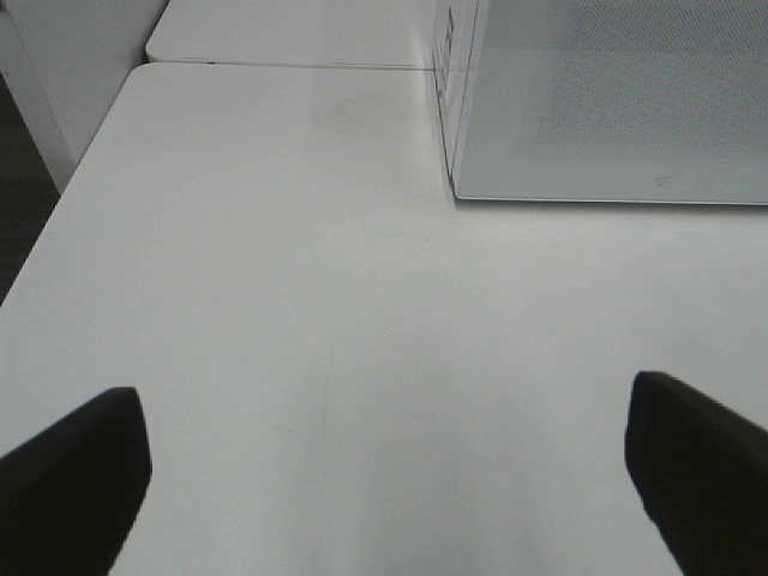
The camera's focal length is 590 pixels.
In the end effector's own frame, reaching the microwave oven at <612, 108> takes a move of 18 centimeters to the right, 2 centimeters up and 37 centimeters forward.
